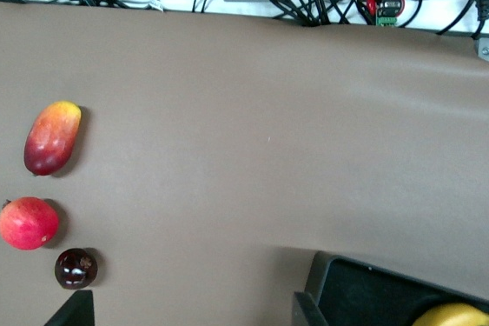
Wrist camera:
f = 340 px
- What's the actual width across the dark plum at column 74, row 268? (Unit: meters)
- 0.058 m
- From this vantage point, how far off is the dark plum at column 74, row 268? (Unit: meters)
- 0.482 m
